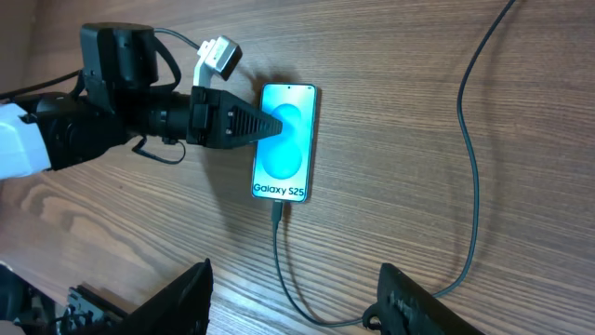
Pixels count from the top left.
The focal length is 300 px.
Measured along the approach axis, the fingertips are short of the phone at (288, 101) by 30.6cm.
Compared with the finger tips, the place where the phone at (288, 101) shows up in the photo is higher.
